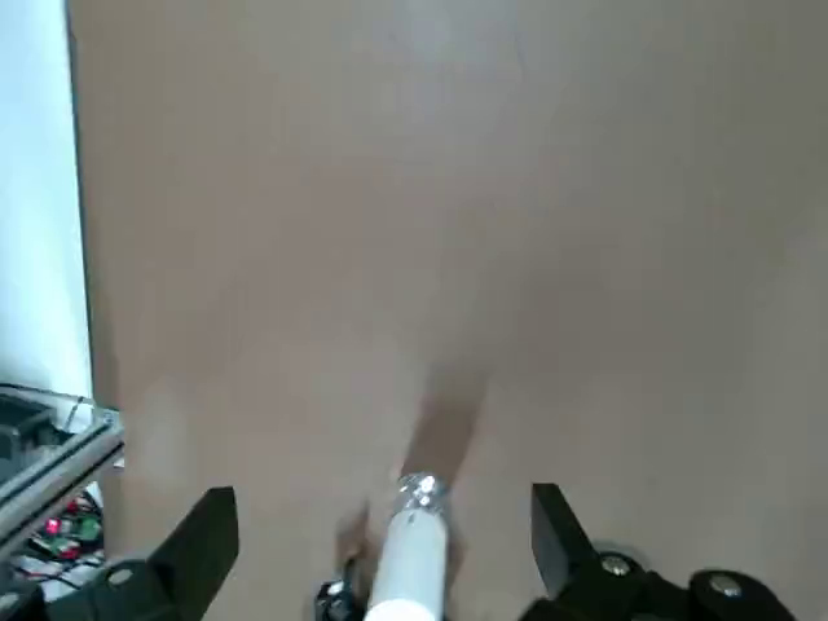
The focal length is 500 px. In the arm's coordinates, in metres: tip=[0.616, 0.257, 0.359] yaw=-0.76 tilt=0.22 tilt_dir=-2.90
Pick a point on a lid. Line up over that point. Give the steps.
Lid: pixel (413, 580)
Spot straight below the gripper: (450, 263)
Offset right in the picture ≈ -0.021 m
Offset up in the picture ≈ -0.236 m
Picture right, in the arm's axes = (cos(yaw), sin(yaw)) = (cos(-0.76), sin(-0.76)) = (0.725, -0.689)
Picture up, in the arm's axes = (-sin(yaw), cos(yaw)) = (0.689, 0.725)
Move = offset right × picture right + offset up × picture up = -0.021 × (0.725, -0.689) + (-0.236) × (0.689, 0.725) = (-0.178, -0.157) m
Target = tip + move = (0.616, 0.257) + (-0.178, -0.157) = (0.438, 0.100) m
Length of the move = √((-0.178)² + (-0.157)²) = 0.237 m
Lined up before moving (within 0.02 m)? 0.237 ≥ 0.02, so no
